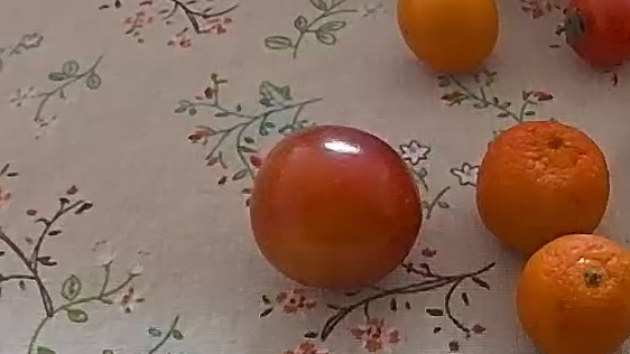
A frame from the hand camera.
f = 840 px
Facing the camera, which way do I nudge the orange fruit at (543, 177) so it gets nearer the large red tomato at (337, 203), my right or left?
A) right
B) left
=> A
If image x increased to the left instead, would the x of the large red tomato at (337, 203) minus the x of the orange fruit at (543, 177) be negative or positive?
A) negative
B) positive
=> B
